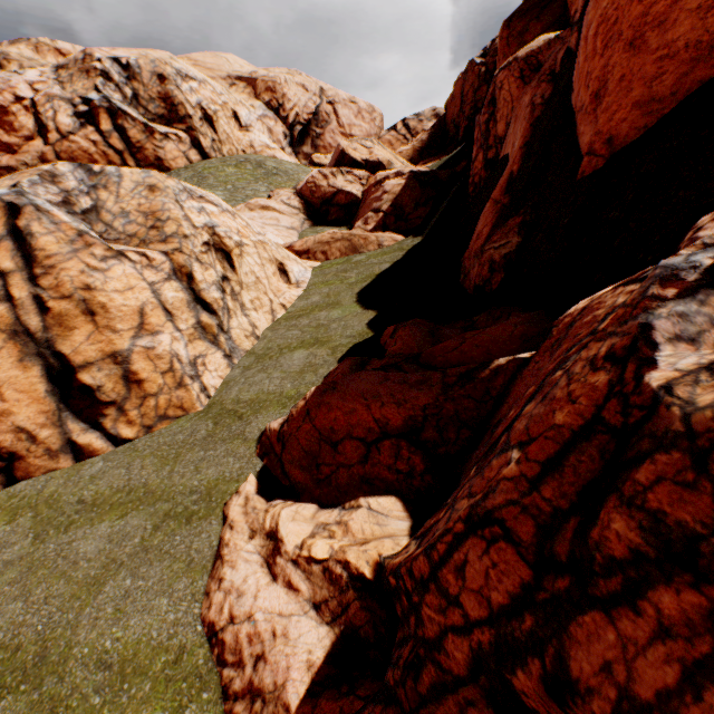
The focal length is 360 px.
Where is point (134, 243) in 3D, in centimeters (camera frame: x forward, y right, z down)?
(1191, -743, -378)

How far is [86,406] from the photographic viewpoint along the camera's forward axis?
987 cm

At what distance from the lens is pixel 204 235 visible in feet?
42.9

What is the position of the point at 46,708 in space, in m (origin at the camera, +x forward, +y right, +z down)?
(5.07, -4.41, 5.00)

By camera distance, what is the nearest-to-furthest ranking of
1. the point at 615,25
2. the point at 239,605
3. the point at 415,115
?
the point at 239,605 → the point at 615,25 → the point at 415,115

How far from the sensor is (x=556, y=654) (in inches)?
90.4

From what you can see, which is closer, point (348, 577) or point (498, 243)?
point (348, 577)

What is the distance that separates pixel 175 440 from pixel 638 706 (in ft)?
33.4

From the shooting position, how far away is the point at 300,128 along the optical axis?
66.4 meters

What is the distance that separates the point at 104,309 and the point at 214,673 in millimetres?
9440

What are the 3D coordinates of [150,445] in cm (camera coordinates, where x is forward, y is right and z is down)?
(978, -567, 243)

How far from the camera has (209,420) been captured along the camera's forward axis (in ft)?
33.3

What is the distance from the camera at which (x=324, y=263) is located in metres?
21.0

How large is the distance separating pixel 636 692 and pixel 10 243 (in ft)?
47.3

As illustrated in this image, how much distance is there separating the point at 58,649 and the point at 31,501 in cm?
458

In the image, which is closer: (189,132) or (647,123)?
(647,123)

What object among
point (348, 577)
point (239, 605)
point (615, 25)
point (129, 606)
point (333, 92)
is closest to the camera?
point (348, 577)

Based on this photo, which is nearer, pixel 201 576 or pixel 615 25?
pixel 201 576

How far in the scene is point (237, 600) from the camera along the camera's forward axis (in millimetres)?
5523

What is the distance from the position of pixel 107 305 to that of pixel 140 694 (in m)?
9.22

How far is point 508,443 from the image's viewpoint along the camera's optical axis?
11.7ft

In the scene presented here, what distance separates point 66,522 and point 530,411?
992cm

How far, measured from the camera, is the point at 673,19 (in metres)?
6.16
